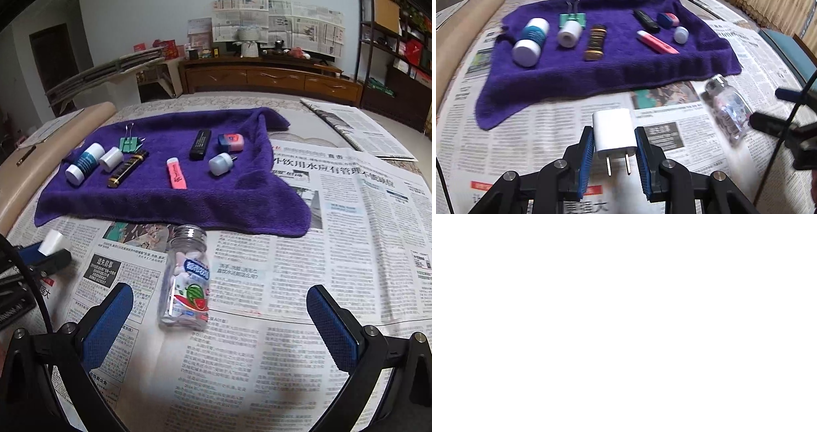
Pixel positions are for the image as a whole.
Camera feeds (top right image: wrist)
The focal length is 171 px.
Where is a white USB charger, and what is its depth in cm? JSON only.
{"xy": [614, 131], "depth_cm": 10.3}
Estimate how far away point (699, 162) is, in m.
0.141
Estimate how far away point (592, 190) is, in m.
0.123
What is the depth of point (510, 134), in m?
0.147
